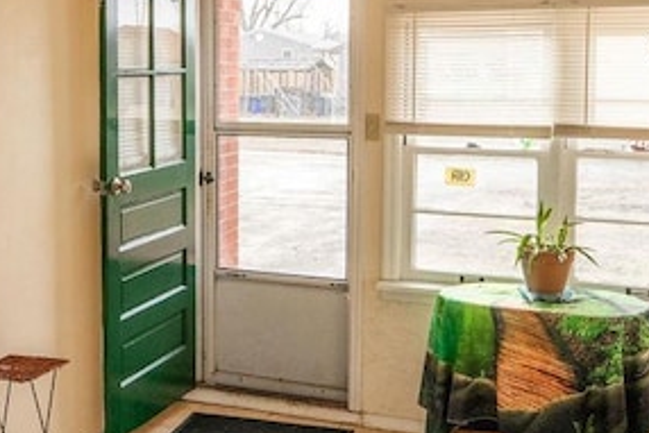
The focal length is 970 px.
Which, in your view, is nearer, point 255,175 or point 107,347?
point 107,347

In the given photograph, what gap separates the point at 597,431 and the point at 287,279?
167cm

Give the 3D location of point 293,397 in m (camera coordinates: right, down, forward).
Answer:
(-0.16, 0.89, 4.89)

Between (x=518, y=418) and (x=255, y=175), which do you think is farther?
(x=255, y=175)

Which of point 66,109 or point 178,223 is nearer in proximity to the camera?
point 66,109

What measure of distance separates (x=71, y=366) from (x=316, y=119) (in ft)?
5.38

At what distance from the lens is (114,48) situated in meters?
3.90

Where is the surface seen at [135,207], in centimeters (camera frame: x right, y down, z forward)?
(-83, -4, 420)

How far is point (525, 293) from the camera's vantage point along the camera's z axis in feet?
13.2

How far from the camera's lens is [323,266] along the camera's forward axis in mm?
4815

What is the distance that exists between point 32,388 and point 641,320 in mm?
2296

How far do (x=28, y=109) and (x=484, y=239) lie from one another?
6.81ft

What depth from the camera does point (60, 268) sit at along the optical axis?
3866 mm

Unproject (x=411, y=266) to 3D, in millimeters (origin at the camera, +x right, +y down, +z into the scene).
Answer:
(393, 223, 4548)

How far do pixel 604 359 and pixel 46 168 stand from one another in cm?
222

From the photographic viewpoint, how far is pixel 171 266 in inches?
180

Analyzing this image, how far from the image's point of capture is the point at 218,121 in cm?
483

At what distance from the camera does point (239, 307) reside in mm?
4940

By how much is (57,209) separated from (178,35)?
108 centimetres

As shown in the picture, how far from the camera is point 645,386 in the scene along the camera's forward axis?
3786mm

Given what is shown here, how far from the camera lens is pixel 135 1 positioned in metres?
4.09
